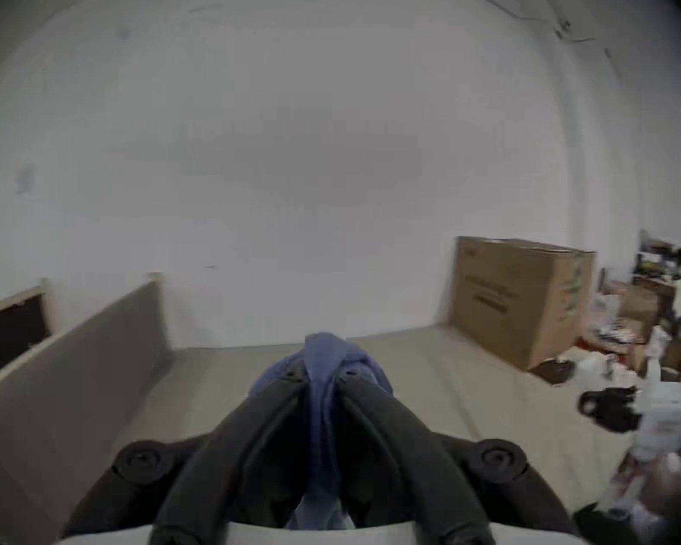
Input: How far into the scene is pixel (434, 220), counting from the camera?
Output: 1213 millimeters
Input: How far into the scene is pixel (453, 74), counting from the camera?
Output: 1047 millimeters
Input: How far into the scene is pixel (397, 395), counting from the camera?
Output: 781 millimeters
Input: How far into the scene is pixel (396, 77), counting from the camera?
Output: 988 millimeters
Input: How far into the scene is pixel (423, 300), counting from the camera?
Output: 1305 millimeters
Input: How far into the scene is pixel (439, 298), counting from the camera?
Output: 1334 millimeters
